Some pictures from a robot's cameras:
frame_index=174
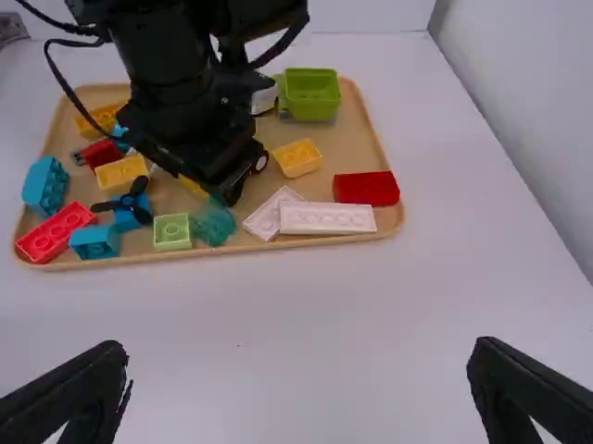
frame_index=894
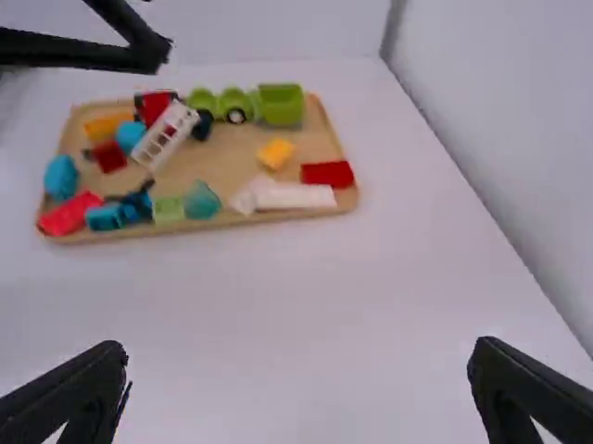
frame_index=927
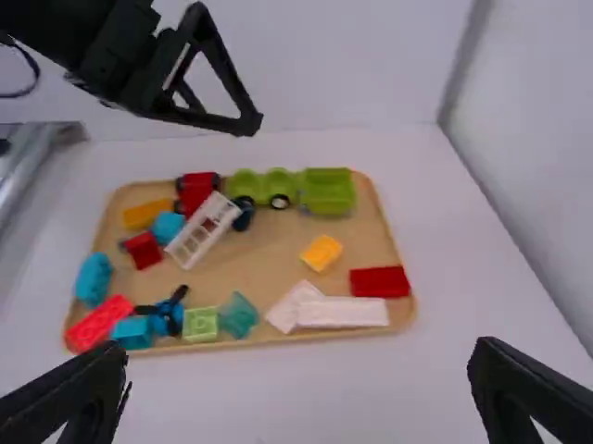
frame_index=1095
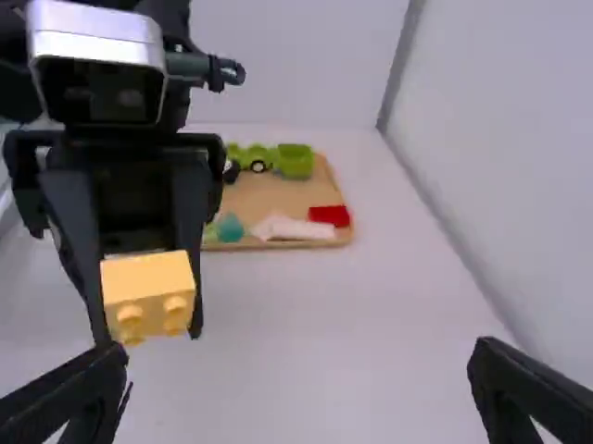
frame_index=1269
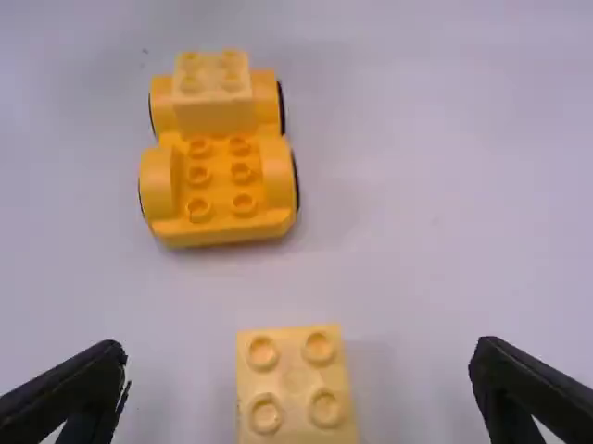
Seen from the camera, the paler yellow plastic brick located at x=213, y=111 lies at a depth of 15.3 centimeters.
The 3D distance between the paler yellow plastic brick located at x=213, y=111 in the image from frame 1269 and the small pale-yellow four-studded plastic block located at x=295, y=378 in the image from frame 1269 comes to 11.0 centimeters.
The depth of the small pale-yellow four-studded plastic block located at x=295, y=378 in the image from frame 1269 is 10.6 centimeters.
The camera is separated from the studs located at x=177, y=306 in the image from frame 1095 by 12.7 centimeters.
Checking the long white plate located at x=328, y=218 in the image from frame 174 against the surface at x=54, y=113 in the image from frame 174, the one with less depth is the long white plate located at x=328, y=218 in the image from frame 174.
